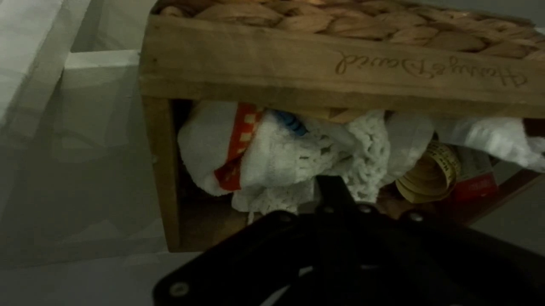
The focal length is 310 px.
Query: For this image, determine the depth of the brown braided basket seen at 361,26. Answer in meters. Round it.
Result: 0.18 metres.
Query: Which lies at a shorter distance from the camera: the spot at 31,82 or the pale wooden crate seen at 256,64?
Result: The pale wooden crate seen at 256,64.
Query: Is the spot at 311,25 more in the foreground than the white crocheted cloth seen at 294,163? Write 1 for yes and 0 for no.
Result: 1
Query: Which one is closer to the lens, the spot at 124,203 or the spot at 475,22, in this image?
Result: The spot at 475,22.
